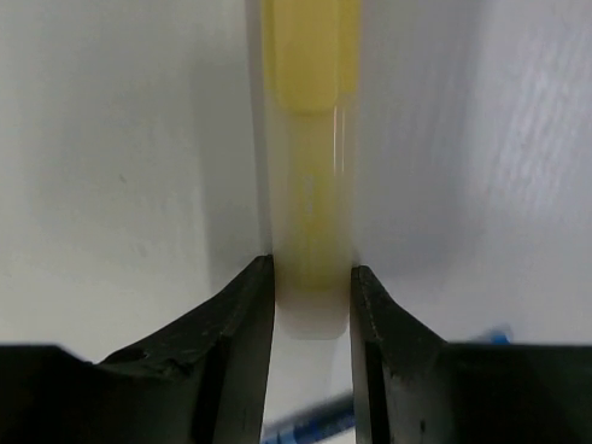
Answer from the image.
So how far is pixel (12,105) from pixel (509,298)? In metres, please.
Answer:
About 0.16 metres, straight-line.
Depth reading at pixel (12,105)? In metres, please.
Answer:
Pixel (12,105) sits about 0.14 metres away.
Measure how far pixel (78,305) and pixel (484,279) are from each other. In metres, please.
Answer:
Roughly 0.14 metres in a straight line.
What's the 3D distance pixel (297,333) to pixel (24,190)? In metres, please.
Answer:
roughly 0.10 metres
